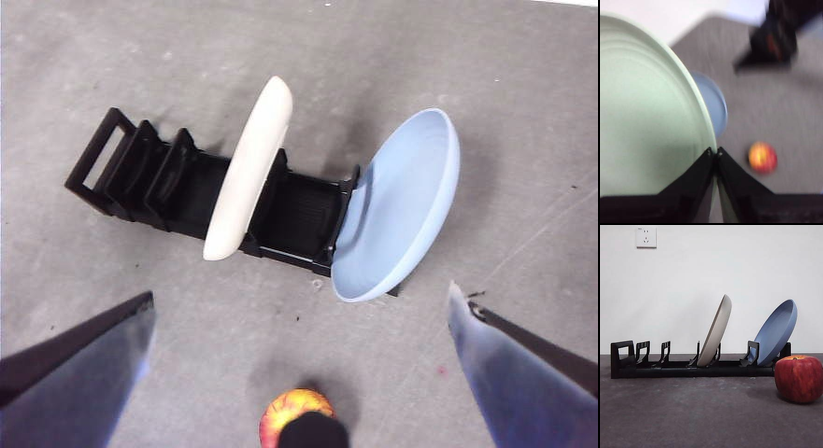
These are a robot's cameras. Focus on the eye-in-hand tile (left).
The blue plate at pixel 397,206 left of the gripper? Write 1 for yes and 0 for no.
0
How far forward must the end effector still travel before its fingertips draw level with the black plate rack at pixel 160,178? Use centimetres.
37.9
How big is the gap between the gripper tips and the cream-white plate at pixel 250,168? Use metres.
0.229
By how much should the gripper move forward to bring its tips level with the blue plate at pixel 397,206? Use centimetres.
29.4
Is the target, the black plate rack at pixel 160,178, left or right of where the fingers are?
left
